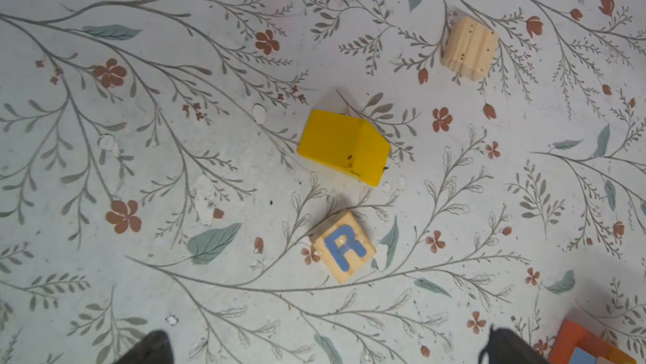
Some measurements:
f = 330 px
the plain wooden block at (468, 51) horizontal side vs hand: right
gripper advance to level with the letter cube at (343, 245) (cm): 9.7
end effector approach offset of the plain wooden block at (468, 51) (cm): 16.9
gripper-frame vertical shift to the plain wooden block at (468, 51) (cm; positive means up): 4.7
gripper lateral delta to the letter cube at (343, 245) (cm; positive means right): 0.7
